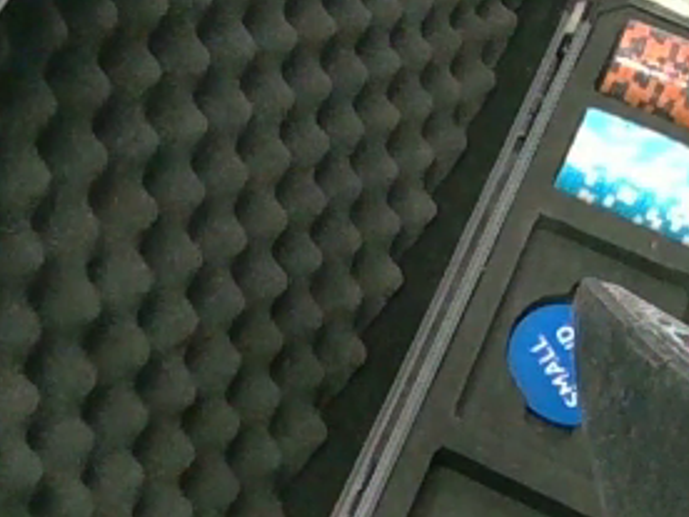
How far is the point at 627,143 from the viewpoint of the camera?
425 millimetres

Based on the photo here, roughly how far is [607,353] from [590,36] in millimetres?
350

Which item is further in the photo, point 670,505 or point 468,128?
point 468,128

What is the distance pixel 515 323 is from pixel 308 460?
0.332ft

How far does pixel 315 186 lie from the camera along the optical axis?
1.242ft

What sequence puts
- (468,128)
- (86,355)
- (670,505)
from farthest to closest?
(468,128), (86,355), (670,505)

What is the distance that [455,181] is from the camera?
430 millimetres

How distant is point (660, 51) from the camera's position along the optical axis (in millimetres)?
444

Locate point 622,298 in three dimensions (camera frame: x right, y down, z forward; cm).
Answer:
(3.4, 0.5, 13.5)

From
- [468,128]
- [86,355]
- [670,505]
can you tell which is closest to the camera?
[670,505]

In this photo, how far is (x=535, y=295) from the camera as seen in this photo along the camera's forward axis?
427 millimetres

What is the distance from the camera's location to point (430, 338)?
0.404 metres

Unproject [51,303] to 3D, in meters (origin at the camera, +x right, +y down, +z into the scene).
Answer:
(-0.081, 0.012, 0.298)

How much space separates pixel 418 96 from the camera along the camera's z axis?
417 mm

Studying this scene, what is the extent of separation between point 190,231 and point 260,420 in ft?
0.239

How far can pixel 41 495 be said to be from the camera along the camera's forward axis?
303 mm

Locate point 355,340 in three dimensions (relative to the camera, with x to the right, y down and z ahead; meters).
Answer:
(0.004, 0.029, 0.393)

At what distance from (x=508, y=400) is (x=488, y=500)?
37 mm

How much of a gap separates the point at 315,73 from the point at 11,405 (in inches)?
6.08

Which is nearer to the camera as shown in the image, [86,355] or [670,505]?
[670,505]

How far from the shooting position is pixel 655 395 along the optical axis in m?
0.119

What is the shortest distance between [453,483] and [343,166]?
0.401ft
